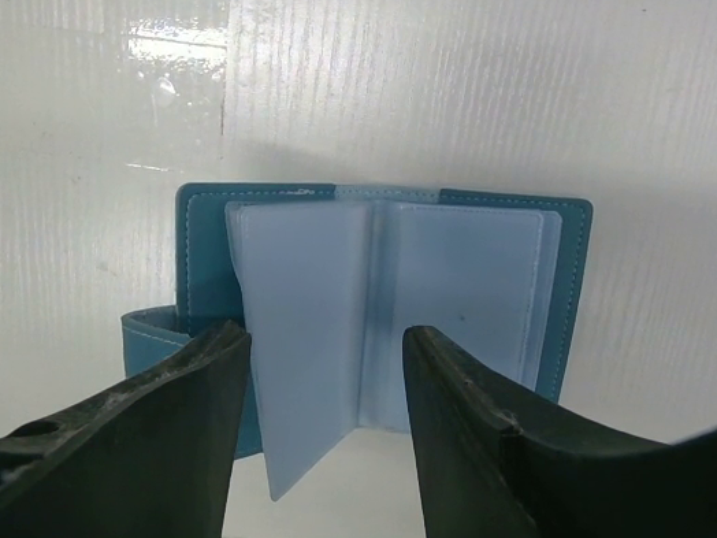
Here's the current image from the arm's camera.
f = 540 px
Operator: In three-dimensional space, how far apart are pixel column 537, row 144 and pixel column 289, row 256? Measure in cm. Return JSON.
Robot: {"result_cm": 10.5}
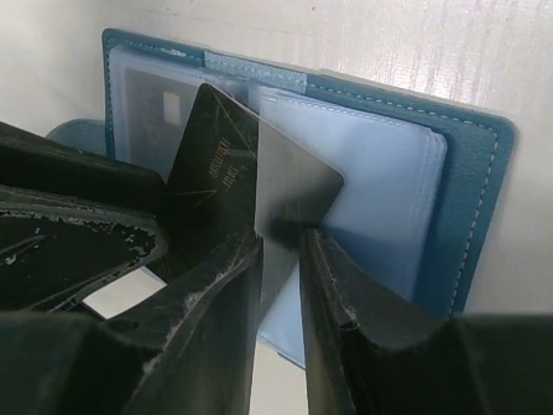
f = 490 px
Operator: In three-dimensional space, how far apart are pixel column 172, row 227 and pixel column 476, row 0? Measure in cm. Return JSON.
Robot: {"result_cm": 12.9}
